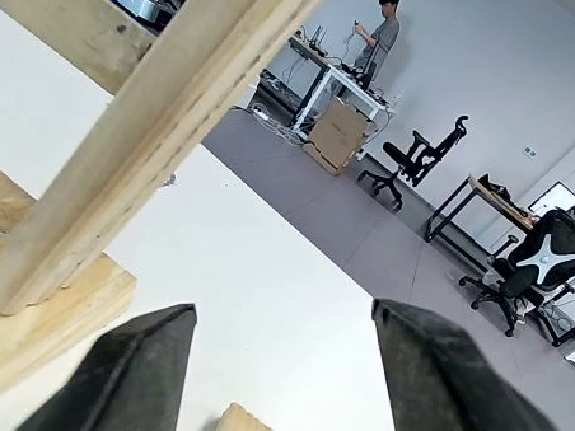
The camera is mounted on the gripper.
Which of the spot at x=71, y=5 and the spot at x=60, y=314 is the camera farther from?
(A) the spot at x=60, y=314
(B) the spot at x=71, y=5
=> A
Length of the straight line joining the spot at x=75, y=9 and the spot at x=444, y=357?
(A) 0.146 m
(B) 0.040 m
(C) 0.094 m
(D) 0.061 m
=> A
Is the spot at x=444, y=357 or the spot at x=257, y=326 the nearer one?
(A) the spot at x=444, y=357
(B) the spot at x=257, y=326
=> A
Where along the depth axis is the spot at x=219, y=106, counting from the camera?
(A) 0.128 m
(B) 0.061 m
=> A
